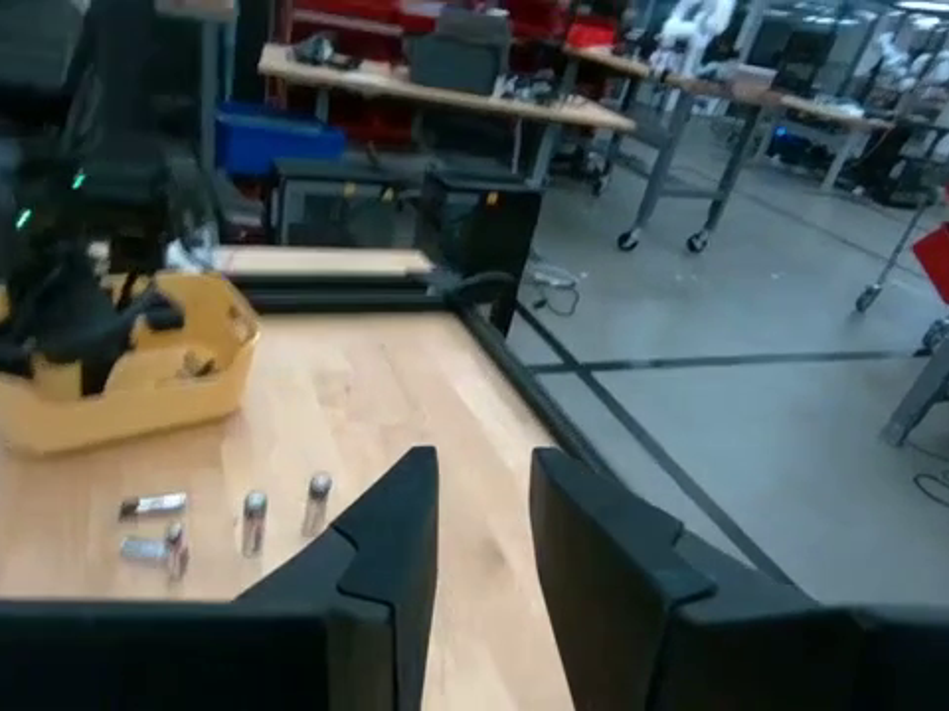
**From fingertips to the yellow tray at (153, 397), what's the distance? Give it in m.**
0.445m

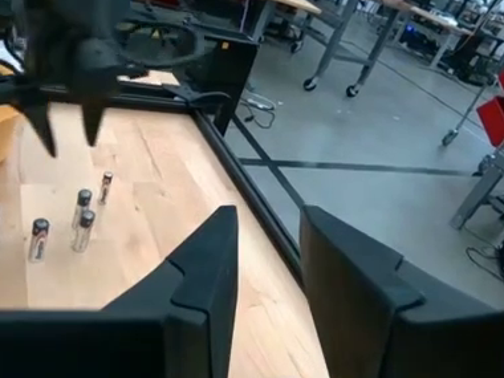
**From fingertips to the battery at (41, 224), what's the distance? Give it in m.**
0.344m

